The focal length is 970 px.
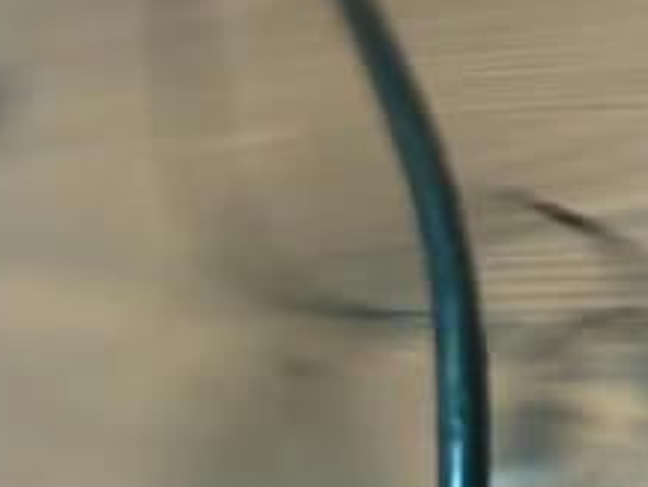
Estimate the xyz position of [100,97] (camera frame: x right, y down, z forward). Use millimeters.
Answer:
(-183, -121, 864)

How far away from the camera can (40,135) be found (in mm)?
942

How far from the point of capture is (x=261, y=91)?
2.207ft

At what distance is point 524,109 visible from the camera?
0.48 m

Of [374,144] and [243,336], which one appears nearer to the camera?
[374,144]

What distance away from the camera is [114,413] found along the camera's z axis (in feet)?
2.39

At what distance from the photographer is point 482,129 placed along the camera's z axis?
50.2 centimetres

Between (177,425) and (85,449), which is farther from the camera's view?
(85,449)

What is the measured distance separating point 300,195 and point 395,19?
0.399 ft

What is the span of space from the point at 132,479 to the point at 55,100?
0.40 m

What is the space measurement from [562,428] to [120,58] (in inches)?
22.05

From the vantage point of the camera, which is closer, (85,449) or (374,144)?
(374,144)

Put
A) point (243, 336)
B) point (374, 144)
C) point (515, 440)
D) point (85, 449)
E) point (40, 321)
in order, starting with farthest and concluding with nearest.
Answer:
point (40, 321) > point (85, 449) > point (243, 336) > point (374, 144) > point (515, 440)

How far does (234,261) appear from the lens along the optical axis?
65.4cm

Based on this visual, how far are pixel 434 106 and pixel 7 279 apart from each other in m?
0.54

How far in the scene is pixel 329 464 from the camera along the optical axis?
535 millimetres

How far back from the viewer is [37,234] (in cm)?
90.3

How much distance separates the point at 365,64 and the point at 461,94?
0.09m

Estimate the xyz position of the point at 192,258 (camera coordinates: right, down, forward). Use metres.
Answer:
(-0.087, 0.011, 0.694)

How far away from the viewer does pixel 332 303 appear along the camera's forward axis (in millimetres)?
564

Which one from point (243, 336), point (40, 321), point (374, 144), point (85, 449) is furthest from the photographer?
point (40, 321)

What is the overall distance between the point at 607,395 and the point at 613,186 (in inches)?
3.74

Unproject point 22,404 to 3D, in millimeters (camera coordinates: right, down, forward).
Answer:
(-247, 136, 851)
